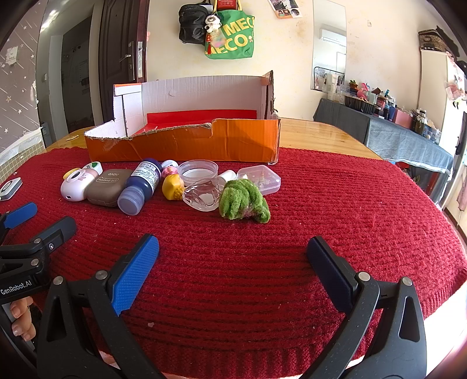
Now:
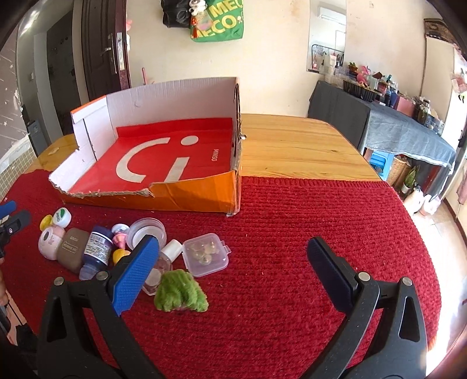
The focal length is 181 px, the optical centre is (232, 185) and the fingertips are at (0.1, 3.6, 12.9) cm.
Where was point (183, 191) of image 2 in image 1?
[239, 130]
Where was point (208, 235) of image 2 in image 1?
[260, 167]
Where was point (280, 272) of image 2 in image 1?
[323, 197]
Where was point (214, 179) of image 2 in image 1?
[264, 122]
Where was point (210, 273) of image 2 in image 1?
[264, 196]
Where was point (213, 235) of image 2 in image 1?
[264, 167]
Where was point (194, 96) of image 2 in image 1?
[224, 90]
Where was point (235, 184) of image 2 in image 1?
[278, 133]
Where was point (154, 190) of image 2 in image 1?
[214, 127]
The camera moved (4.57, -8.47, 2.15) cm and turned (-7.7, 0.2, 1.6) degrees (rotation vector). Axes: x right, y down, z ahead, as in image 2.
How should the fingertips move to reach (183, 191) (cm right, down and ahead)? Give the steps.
Match in image 1: (239, 130)
Lens distortion: small
Without the rotation = (239, 130) rotated by (7.7, -0.2, -1.6) degrees = (237, 102)
Disparity in y = 102 − 191 = -89 px
Pixels from centre = 102 − 185 = -83 px
Depth = (focal length × move down − pixels from centre × move ahead) / disparity = (181 × (-8.47) − (-83) × 2.15) / (-89) = (-1533.07 − (-178.45)) / (-89) = -1354.62 / (-89) = 15.2 cm
Right of the camera = (x − centre x) × depth / focal length = (183 − 232) × 15.2 / 181 = -4.1 cm
Down from the camera = (y − centre y) × depth / focal length = (191 − 185) × 15.2 / 181 = 0.5 cm
Offset = (right, down, depth) − fingertips = (-4.1, 0.5, 15.2) − (0.1, 3.6, 12.9) = (-4.2, -3.1, 2.3) cm
Would closing now pinch that exact spot? no
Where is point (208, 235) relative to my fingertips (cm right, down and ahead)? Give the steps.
Match in image 1: (260, 167)
Lens distortion: small
Without the rotation = (260, 167) rotated by (7.7, -0.2, -1.6) degrees = (259, 141)
Disparity in y = 141 − 235 = -94 px
Pixels from centre = 141 − 185 = -44 px
Depth = (focal length × move down − pixels from centre × move ahead) / disparity = (181 × (-8.47) − (-44) × 2.15) / (-94) = (-1533.07 − (-94.6)) / (-94) = -1438.47 / (-94) = 15.3 cm
Right of the camera ≈ -2.0 cm
Down from the camera ≈ 4.4 cm
Offset = (right, down, depth) − fingertips = (-2.0, 4.4, 15.3) − (0.1, 3.6, 12.9) = (-2.1, 0.8, 2.4) cm
Would closing now pinch that exact spot? no
